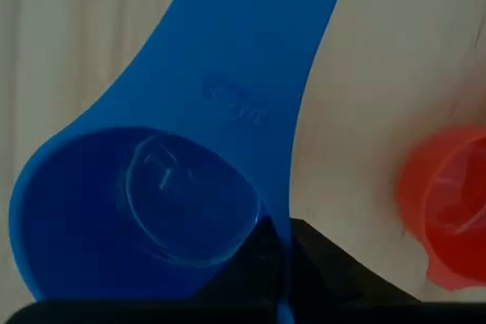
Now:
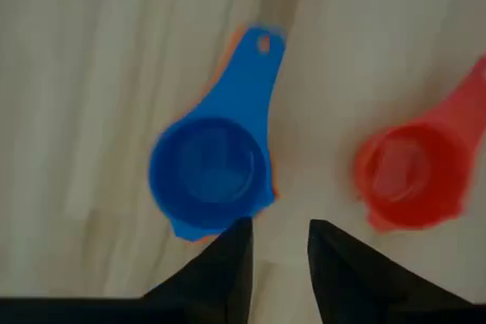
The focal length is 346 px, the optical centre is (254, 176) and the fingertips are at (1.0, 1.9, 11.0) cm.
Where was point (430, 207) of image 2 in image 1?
out of view
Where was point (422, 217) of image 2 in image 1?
out of view
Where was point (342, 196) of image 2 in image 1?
[385, 230]
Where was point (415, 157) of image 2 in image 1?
out of view
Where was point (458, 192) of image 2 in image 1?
out of view
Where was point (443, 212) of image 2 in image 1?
out of view
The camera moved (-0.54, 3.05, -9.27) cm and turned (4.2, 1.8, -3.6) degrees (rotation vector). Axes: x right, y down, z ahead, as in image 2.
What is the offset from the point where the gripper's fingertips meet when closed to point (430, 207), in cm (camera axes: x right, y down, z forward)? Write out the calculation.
Same point in image 1: out of view, so can't triangulate
Depth: about 25.1 cm
Right of the camera = (x - centre x) * depth / focal length = (430 - 254) * 25.1 / 346 = 12.8 cm
Down from the camera = (y - centre y) * depth / focal length = (207 - 176) * 25.1 / 346 = 2.2 cm
Offset = (right, down, depth) - fingertips = (12.8, 2.2, 25.1) - (1.0, 1.9, 11.0) = (11.8, 0.3, 14.1) cm
Between the fingers? no
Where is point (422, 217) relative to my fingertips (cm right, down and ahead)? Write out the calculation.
Same point in image 1: out of view, so can't triangulate
Depth: about 24.7 cm
Right of the camera = (x - centre x) * depth / focal length = (422 - 254) * 24.7 / 346 = 12.0 cm
Down from the camera = (y - centre y) * depth / focal length = (217 - 176) * 24.7 / 346 = 2.9 cm
Offset = (right, down, depth) - fingertips = (12.0, 2.9, 24.7) - (1.0, 1.9, 11.0) = (11.0, 1.0, 13.7) cm
Between the fingers? no
